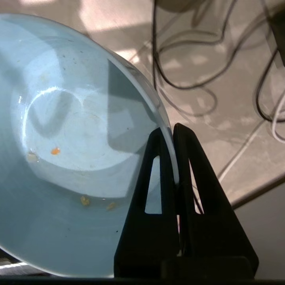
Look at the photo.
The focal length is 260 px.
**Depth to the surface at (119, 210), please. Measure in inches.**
6.4

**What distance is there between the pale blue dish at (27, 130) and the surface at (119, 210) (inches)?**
3.0

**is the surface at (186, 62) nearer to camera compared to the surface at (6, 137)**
No

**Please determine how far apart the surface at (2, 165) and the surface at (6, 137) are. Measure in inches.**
0.7

